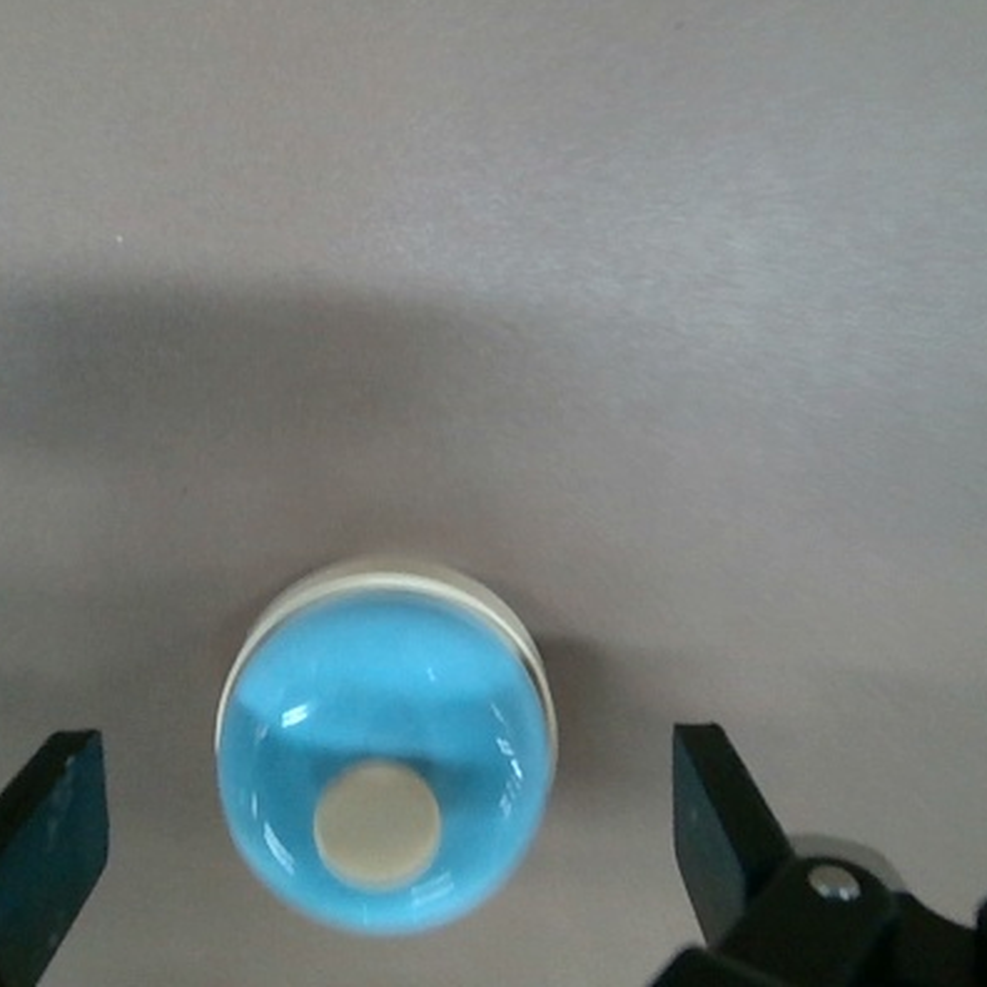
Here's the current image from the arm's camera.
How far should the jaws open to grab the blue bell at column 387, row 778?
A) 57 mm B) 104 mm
A

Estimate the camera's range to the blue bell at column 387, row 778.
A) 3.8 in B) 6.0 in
B

